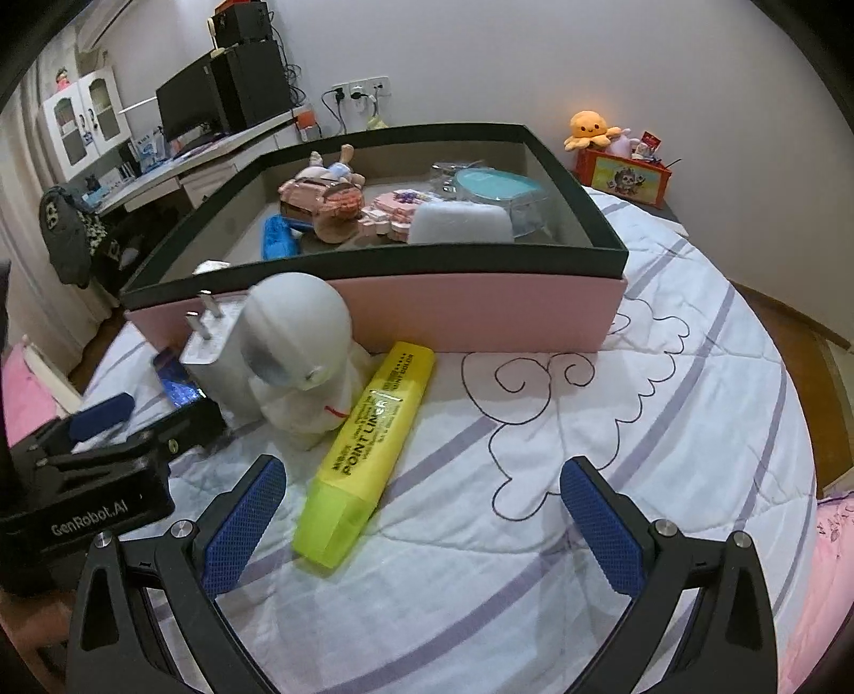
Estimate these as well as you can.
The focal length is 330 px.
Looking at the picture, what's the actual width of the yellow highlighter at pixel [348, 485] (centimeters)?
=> About 2.5 centimeters.
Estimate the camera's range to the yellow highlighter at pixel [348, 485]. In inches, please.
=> About 4.4 inches.
